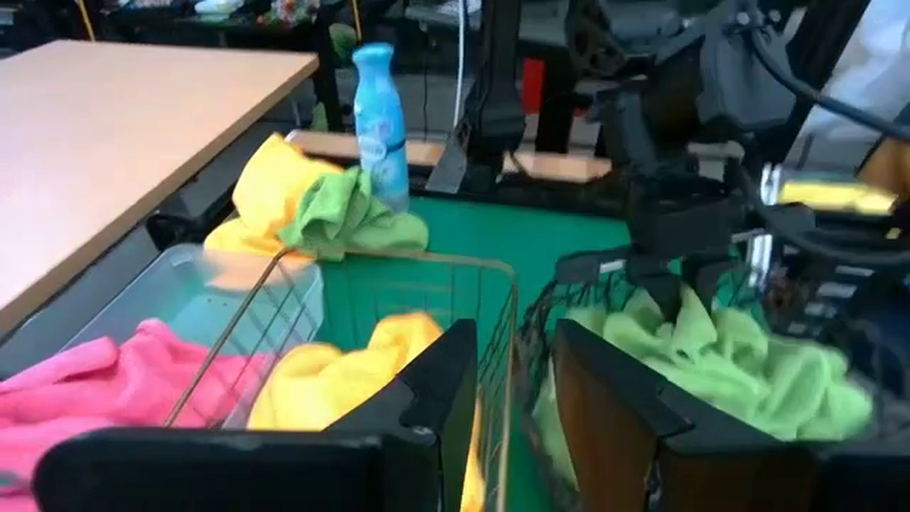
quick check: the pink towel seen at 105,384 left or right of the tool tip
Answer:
left
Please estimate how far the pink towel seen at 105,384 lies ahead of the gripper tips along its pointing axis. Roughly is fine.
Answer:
23 cm
